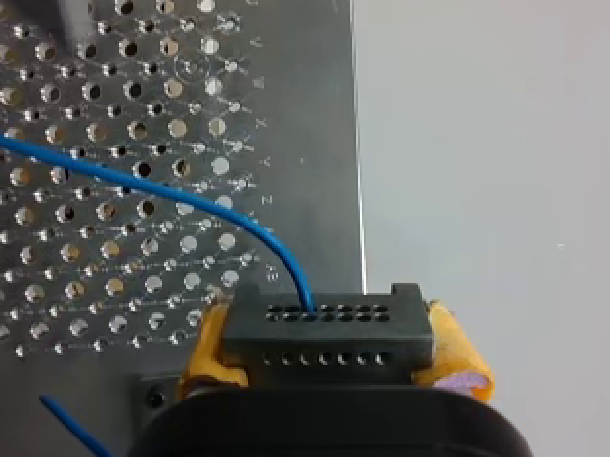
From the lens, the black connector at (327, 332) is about 11.2 cm away.
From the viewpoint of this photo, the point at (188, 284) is 31.5 cm away.
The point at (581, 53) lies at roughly 31.9 cm from the camera.
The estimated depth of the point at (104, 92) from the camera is 30.1 cm.
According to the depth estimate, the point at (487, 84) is 31.7 cm from the camera.
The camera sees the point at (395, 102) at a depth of 31.5 cm.
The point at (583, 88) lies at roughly 32.2 cm from the camera.
